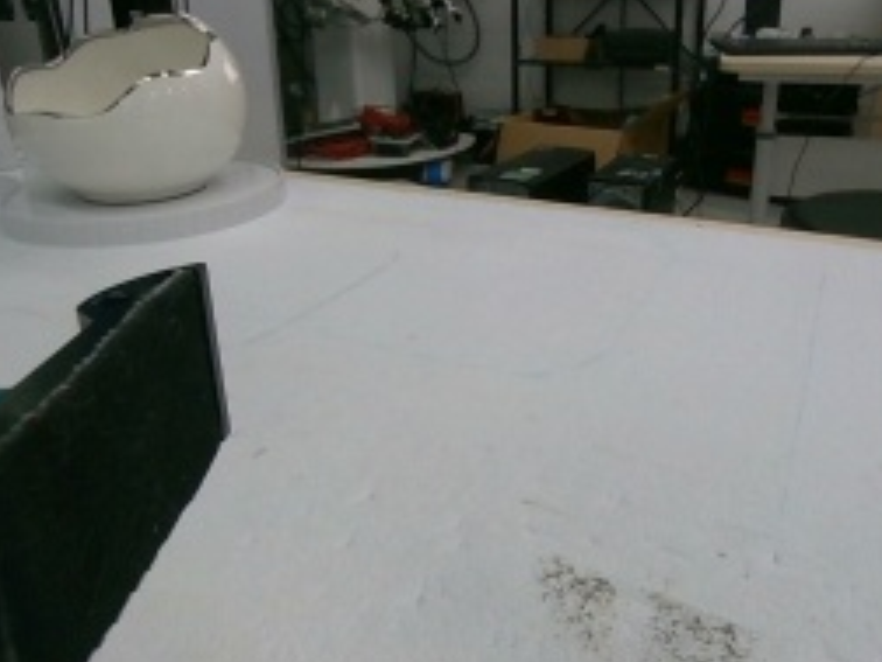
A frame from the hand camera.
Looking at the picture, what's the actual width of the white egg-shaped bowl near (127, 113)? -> approx. 12.7 centimeters
